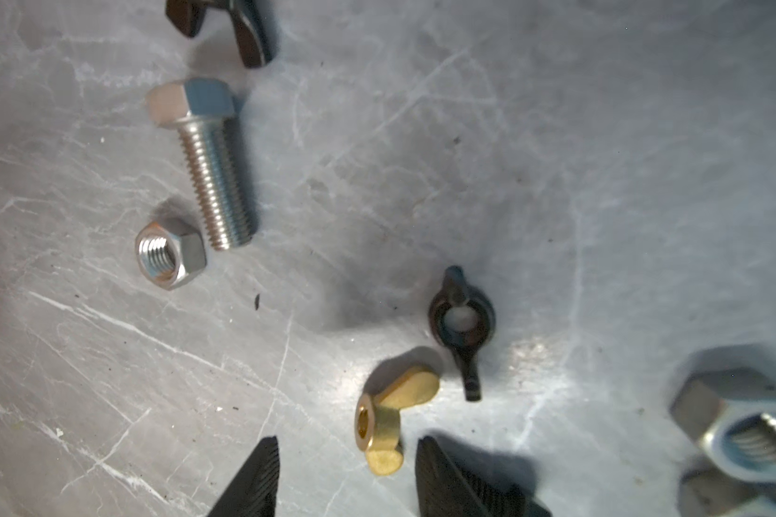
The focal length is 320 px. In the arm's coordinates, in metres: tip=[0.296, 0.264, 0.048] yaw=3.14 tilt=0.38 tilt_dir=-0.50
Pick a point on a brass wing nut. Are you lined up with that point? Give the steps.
Brass wing nut: pixel (411, 390)
Where the gripper would land: (364, 403)
Error right in the picture ≈ 0.017 m
Error up in the picture ≈ 0.008 m
Picture right, in the arm's axes = (cos(yaw), sin(yaw)) = (cos(3.14), sin(3.14)) = (-1.000, 0.002)
Picture up, in the arm's axes = (-sin(yaw), cos(yaw)) = (-0.002, -1.000)
Move = error right * picture right + error up * picture up = 0.017 * (-1.000, 0.002) + 0.008 * (-0.002, -1.000) = (-0.017, -0.008) m
Goal = tip + move = (0.296, 0.264) + (-0.017, -0.008) = (0.279, 0.256) m
Length of the move = sqrt((-0.017)^2 + (-0.008)^2) = 0.019 m
Lined up (within 0.02 m)? 0.019 < 0.02, so yes
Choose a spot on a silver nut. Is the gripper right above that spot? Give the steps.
Silver nut: pixel (170, 253)
Where the gripper would land: (364, 403)
Error right in the picture ≈ -0.078 m
Error up in the picture ≈ 0.048 m
Picture right, in the arm's axes = (cos(yaw), sin(yaw)) = (cos(3.14), sin(3.14)) = (-1.000, 0.002)
Picture up, in the arm's axes = (-sin(yaw), cos(yaw)) = (-0.002, -1.000)
Move = error right * picture right + error up * picture up = -0.078 * (-1.000, 0.002) + 0.048 * (-0.002, -1.000) = (0.078, -0.048) m
Goal = tip + move = (0.296, 0.264) + (0.078, -0.048) = (0.374, 0.216) m
Length of the move = sqrt(0.078^2 + (-0.048)^2) = 0.092 m
Lined up (within 0.02 m)? 0.092 >= 0.02, so no
